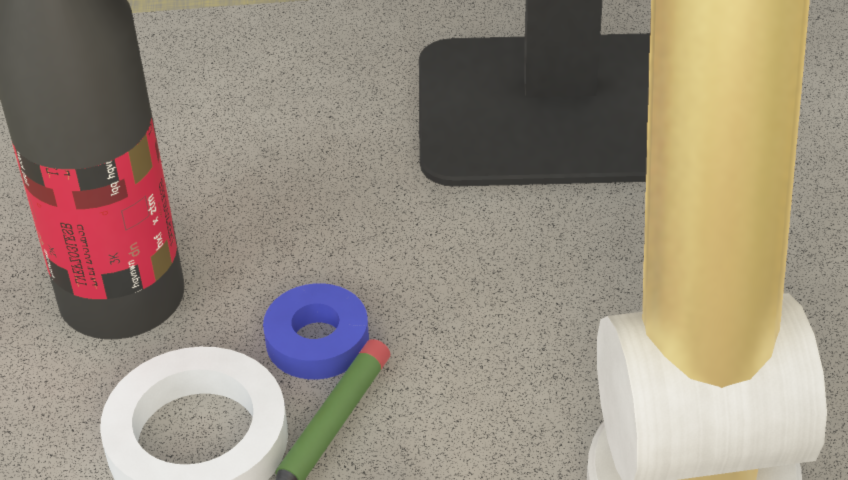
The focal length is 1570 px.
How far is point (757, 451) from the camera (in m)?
0.851
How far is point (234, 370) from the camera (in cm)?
101.0
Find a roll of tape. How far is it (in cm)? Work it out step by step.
Position in the image: (187, 380)
Endpoints: (102, 413), (285, 413)
Size in the image = 285 - 102 = 183 px
Real size ≈ 11.5 cm
Depth = focal length · real size / size in the image = 1570 · 11.5 / 183 = 98.7 cm
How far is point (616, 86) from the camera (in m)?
1.225
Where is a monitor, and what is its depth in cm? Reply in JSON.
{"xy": [536, 103], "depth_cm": 121.3}
